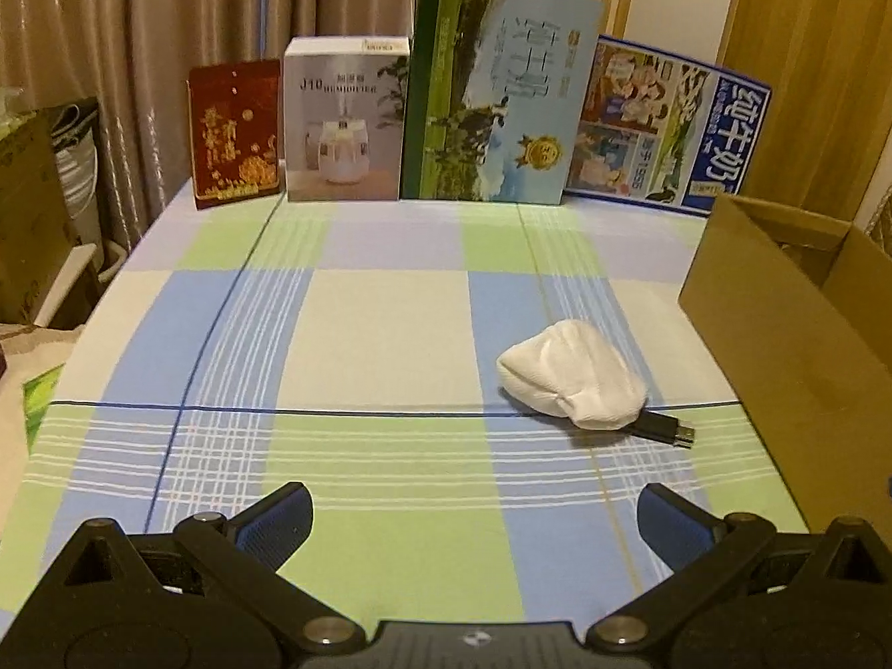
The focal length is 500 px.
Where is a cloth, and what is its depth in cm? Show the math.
Pixel: (564, 372)
Opposite edges: (530, 338), (617, 428)
Span in pixels = √((617 - 530)² + (428 - 338)²) = 125 px
Physical span ≈ 8.6 cm
Depth = focal length · physical span / span in pixels = 500 · 8.6 / 125 = 34.4 cm
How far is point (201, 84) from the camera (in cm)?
41.0
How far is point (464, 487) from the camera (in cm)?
30.5
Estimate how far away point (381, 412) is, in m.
0.338
